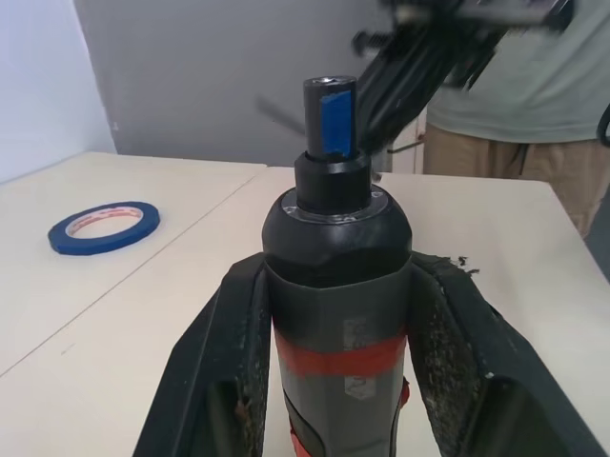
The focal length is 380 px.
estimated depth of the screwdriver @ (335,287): 7.5cm
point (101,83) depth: 80.3cm
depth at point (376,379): 8.6cm
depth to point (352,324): 7.8cm
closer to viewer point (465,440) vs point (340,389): point (465,440)
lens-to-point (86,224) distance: 44.5cm
